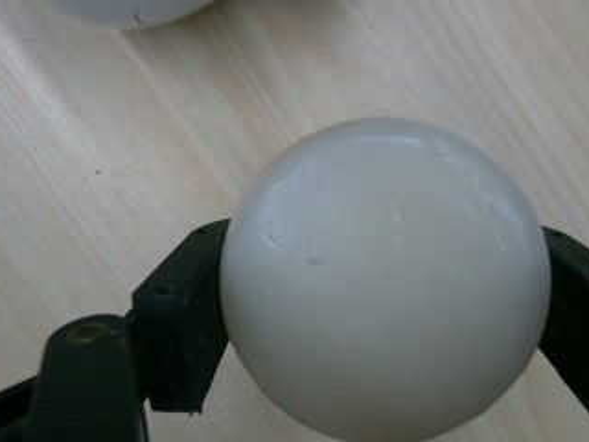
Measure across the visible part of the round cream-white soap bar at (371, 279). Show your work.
Real size: about 6.3 cm
Opposite edges: (221, 279), (549, 279)
Size in the image = 549 - 221 = 328 px
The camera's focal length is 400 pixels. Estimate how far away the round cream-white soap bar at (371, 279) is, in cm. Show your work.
Depth = focal length * real size / size in the image = 400 * 6.3 / 328 = 7.7 cm
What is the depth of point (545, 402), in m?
0.172
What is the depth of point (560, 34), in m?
0.167
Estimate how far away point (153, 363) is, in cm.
6.8
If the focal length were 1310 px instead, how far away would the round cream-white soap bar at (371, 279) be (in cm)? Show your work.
Depth = focal length * real size / size in the image = 1310 * 6.3 / 328 = 25.2 cm
